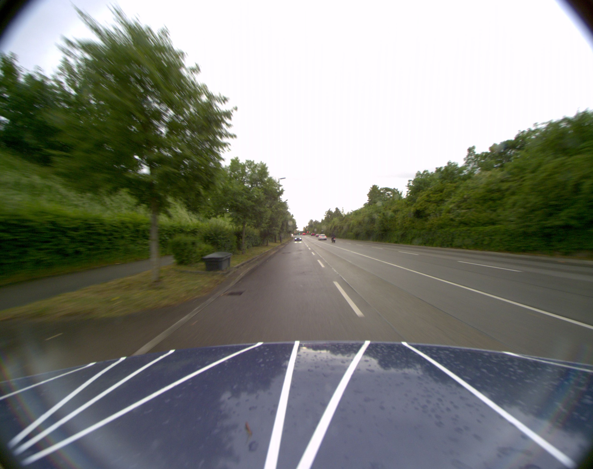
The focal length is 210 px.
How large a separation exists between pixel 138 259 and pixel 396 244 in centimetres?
2389

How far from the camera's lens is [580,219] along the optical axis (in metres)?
8.43

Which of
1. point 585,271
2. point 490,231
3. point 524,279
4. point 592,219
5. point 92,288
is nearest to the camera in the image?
point 92,288

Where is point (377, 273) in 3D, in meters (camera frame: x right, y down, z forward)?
(3.27, 1.49, 8.49)

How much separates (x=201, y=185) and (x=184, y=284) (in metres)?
3.31

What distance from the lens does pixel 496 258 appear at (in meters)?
11.3

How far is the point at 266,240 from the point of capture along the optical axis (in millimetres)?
25278

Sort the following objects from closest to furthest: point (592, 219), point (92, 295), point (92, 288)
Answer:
point (92, 295), point (92, 288), point (592, 219)

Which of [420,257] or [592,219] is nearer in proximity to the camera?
[592,219]

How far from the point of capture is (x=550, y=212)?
9.27m

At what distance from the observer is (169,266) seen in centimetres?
862

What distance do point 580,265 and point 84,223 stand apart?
18.7m

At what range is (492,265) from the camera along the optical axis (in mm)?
9319

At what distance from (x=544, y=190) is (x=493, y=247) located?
388cm

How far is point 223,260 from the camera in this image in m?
7.62

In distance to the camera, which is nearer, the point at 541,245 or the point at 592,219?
the point at 592,219

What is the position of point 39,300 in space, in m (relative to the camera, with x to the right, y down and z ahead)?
(-5.63, 1.39, 4.54)

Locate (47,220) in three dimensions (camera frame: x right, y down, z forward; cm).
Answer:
(-776, -51, 646)

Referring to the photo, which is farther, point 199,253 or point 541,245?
point 541,245

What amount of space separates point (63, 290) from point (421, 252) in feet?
60.6

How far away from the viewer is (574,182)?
8488 millimetres

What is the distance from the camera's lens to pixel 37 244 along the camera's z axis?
20.1 feet

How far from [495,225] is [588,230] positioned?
4.61m
